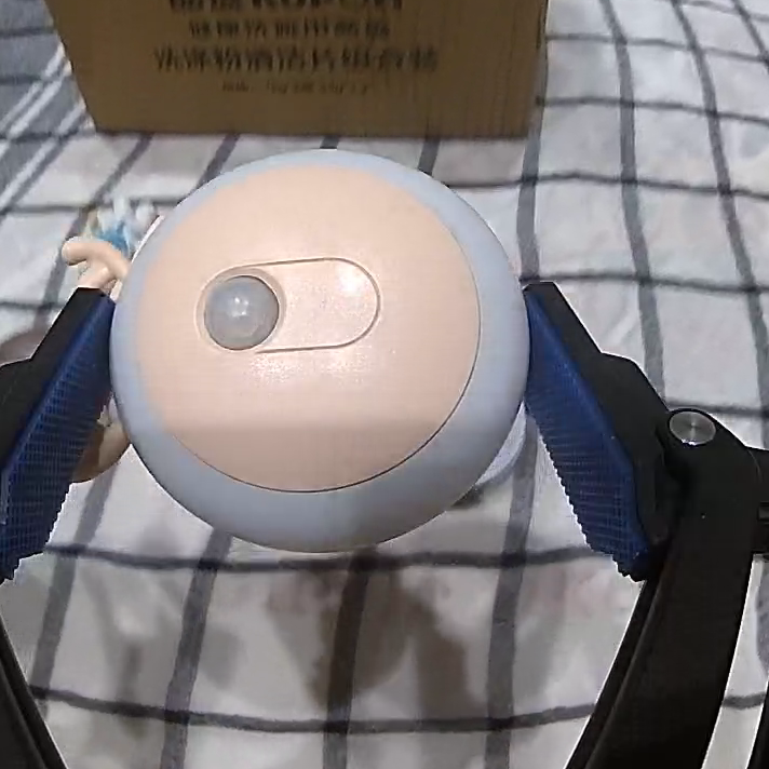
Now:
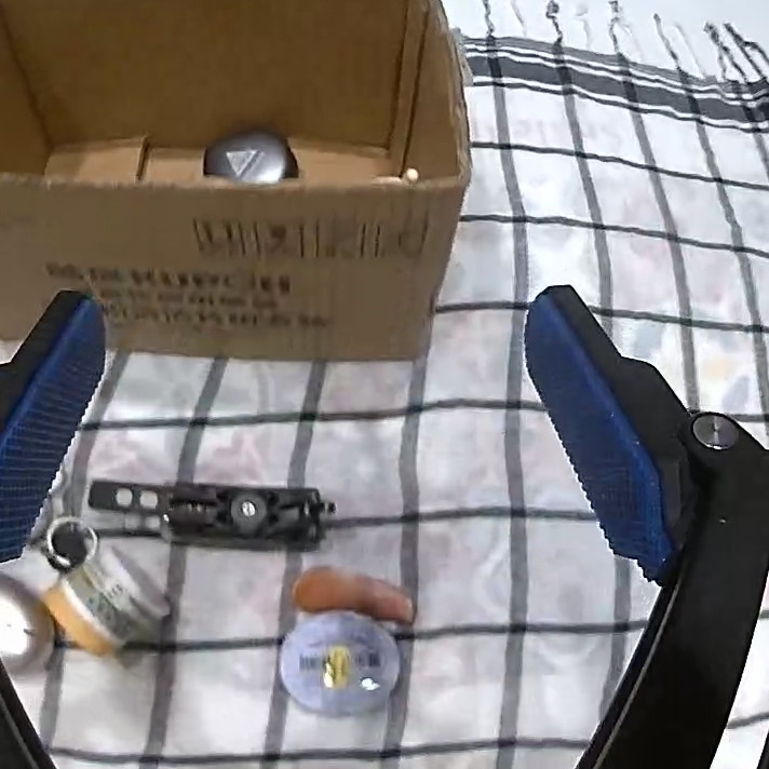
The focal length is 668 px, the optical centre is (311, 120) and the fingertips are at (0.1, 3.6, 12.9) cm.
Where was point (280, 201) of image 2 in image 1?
out of view
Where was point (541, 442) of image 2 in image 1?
[661, 214]
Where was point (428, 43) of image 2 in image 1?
out of view
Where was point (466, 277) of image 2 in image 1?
[572, 78]
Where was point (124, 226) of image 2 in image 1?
out of view
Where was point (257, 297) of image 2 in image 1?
[370, 18]
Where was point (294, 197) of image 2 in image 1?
out of view
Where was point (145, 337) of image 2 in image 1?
[257, 101]
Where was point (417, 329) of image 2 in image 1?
[527, 76]
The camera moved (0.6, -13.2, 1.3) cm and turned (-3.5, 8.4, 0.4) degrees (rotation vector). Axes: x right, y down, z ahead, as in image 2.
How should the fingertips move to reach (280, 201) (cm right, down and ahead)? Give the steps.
In image 1: out of view, so can't triangulate
Depth ≈ 21.3 cm
Right of the camera = (x − centre x) × depth ÷ focal length = (280 − 311) × 21.3 ÷ 668 = -1.0 cm
Down from the camera = (y − centre y) × depth ÷ focal length = (201 − 120) × 21.3 ÷ 668 = 2.6 cm
Offset = (right, down, depth) − fingertips = (-1.0, 2.6, 21.3) − (0.1, 3.6, 12.9) = (-1.1, -1.0, 8.4) cm
Between the fingers? no
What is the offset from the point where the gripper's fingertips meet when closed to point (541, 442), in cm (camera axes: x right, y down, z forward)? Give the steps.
In image 1: (661, 214)
Lens distortion: too large to triangulate
Depth ≈ 28.6 cm
Right of the camera ≈ 11.3 cm
Down from the camera ≈ 15.7 cm
Offset = (right, down, depth) − fingertips = (11.3, 15.7, 28.6) − (0.1, 3.6, 12.9) = (11.2, 12.1, 15.7) cm
Between the fingers? no
